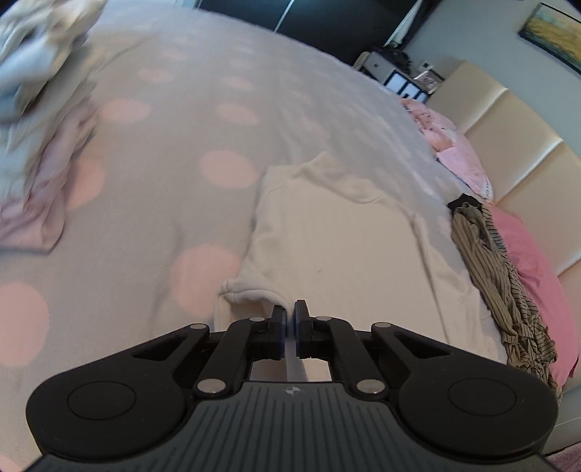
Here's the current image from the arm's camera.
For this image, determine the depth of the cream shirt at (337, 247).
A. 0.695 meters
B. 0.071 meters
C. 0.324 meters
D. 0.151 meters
C. 0.324 meters
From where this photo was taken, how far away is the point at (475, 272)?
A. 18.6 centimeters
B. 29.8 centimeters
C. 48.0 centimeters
C. 48.0 centimeters
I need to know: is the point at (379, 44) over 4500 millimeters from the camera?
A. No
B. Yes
A. No
